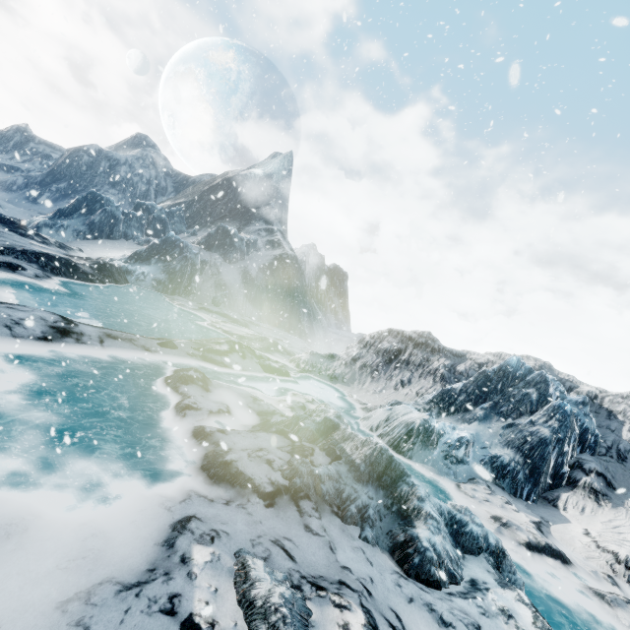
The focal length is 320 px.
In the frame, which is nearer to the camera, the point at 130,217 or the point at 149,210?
the point at 130,217

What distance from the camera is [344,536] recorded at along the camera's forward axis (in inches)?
195

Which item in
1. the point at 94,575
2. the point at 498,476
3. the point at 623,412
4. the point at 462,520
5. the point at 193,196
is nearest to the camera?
the point at 94,575

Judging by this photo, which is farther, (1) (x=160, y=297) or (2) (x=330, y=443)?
(1) (x=160, y=297)

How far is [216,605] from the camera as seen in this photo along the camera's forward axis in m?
3.04

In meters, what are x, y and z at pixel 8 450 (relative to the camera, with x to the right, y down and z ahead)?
(-4.38, 1.93, 4.50)

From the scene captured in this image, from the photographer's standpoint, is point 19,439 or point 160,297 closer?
point 19,439

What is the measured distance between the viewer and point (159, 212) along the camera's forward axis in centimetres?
4694

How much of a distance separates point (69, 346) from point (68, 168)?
8768 cm

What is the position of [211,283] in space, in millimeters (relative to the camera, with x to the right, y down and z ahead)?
(-11879, -3659, 36031)

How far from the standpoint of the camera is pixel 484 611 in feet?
14.6

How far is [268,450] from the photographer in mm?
6238

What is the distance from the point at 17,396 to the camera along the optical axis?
566cm

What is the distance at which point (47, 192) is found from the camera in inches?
2660

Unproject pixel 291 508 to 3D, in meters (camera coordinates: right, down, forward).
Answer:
(-0.37, 3.11, 5.06)

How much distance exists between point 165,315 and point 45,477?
57.8ft

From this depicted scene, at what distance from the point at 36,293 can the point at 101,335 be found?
6009 millimetres

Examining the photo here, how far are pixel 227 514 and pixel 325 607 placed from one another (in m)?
1.75

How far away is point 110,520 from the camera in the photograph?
385 centimetres

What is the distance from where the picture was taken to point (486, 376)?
15648 mm

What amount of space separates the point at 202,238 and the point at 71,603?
4124 cm

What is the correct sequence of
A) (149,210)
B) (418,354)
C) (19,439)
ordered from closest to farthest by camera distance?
(19,439) < (418,354) < (149,210)

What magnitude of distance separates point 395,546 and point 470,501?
198 inches
